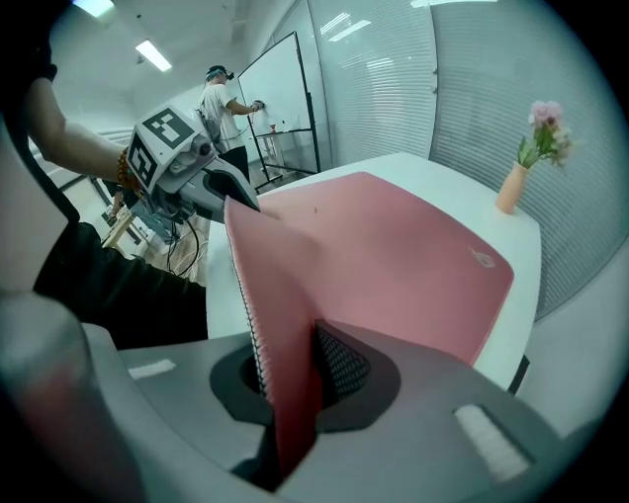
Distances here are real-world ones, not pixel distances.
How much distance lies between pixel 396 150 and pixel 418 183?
2.508ft

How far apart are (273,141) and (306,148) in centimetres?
89.1

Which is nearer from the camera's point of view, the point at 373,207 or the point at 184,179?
the point at 184,179

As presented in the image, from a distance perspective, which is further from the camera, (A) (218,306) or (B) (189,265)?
(B) (189,265)

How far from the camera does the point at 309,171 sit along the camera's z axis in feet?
5.161

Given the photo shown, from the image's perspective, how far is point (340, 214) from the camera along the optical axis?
0.799 ft

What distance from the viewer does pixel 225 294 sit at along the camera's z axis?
0.217 m

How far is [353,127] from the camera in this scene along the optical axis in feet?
3.458

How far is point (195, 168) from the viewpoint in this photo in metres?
0.148

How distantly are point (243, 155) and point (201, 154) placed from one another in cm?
153.1

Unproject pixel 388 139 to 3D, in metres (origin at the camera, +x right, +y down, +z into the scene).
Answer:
(0.530, -0.795, 0.848)

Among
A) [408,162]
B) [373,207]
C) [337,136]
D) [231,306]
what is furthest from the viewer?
[337,136]

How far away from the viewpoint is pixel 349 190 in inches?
11.85

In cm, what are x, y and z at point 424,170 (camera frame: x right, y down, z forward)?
(37.8, -27.5, 40.3)

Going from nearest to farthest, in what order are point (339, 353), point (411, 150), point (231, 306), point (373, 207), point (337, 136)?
point (339, 353) < point (231, 306) < point (373, 207) < point (411, 150) < point (337, 136)

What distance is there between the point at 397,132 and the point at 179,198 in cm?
118.9

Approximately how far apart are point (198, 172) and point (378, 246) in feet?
0.861

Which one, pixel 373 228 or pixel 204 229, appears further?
pixel 204 229

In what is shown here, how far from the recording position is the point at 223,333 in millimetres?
176

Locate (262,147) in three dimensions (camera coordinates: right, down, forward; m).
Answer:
(-0.949, -1.902, 2.307)

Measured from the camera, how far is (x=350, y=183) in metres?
0.326

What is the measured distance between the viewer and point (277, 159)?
233.9cm

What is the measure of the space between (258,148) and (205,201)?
242.6 cm
